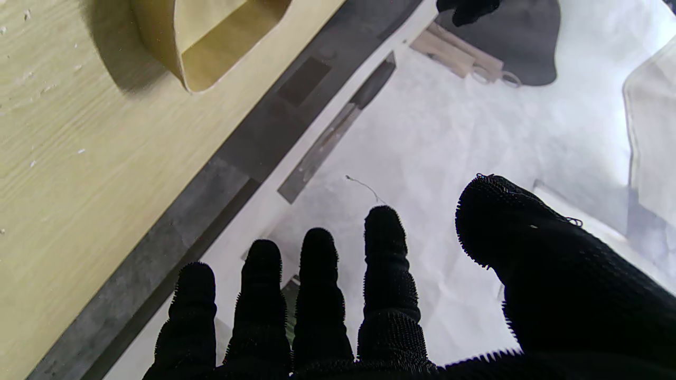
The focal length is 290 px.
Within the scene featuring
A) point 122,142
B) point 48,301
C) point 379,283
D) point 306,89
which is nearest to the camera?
point 379,283

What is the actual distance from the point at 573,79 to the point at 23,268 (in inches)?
40.48

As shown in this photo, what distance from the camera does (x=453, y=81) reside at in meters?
0.64

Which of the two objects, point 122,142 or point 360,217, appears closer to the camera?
point 122,142

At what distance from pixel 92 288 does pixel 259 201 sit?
9.86 inches

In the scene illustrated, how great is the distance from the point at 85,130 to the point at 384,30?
63.9 centimetres

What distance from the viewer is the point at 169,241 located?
1.434ft

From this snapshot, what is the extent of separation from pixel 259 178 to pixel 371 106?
26.5cm

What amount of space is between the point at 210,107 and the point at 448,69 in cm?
52.8

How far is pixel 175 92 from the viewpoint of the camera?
291 millimetres

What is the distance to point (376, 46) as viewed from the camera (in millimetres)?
640

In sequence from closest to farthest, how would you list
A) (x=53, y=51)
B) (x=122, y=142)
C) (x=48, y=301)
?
(x=53, y=51) → (x=122, y=142) → (x=48, y=301)

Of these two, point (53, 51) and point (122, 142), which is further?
point (122, 142)

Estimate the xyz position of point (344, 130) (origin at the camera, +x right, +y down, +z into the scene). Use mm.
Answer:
(33, -116, 545)

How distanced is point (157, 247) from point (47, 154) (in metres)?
0.26

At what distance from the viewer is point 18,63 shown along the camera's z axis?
0.489 feet

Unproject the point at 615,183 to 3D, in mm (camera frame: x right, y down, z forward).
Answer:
(581, -16, 572)

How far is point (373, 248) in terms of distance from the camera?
0.12 metres

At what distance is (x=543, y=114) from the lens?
24.78 inches

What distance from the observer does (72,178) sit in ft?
0.77

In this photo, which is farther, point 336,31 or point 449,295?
point 336,31

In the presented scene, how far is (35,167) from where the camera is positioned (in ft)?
0.64

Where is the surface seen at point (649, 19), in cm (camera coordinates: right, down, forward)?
(86.1, -45.9, 74.6)
